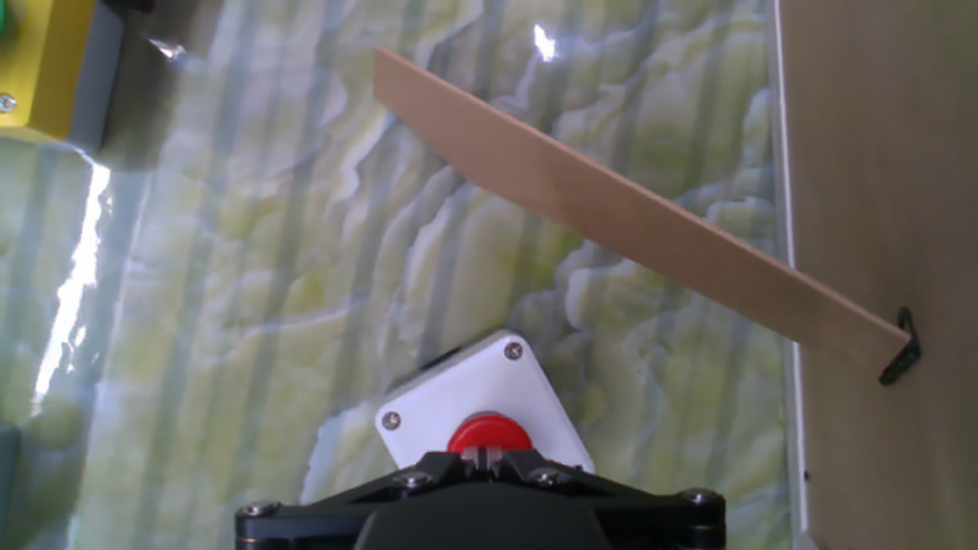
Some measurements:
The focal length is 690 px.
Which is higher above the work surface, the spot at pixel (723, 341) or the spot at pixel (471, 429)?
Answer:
the spot at pixel (471, 429)
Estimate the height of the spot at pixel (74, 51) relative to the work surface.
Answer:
4 centimetres
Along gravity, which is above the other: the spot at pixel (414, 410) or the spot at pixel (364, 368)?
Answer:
the spot at pixel (414, 410)
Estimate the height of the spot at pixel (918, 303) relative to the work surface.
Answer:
16 centimetres
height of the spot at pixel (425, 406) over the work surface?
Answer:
7 centimetres
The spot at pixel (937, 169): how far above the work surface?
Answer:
18 centimetres
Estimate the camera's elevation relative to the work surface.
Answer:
35 centimetres
